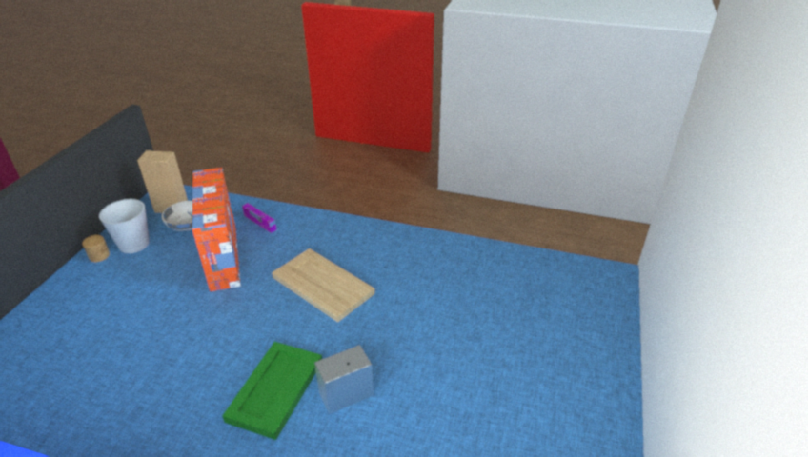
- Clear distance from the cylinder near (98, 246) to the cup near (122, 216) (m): 0.013 meters
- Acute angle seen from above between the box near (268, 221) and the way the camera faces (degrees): 48 degrees
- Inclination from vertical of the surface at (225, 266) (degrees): 0 degrees
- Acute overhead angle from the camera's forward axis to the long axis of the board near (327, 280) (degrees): 49 degrees
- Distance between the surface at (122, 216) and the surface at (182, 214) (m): 0.117 meters
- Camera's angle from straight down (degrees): 52 degrees
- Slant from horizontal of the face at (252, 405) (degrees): 1 degree
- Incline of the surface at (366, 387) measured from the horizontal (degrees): 90 degrees
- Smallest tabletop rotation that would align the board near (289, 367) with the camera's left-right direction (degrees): 70 degrees
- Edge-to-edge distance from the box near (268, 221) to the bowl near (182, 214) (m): 0.074 meters
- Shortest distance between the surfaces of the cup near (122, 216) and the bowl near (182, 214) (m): 0.031 meters
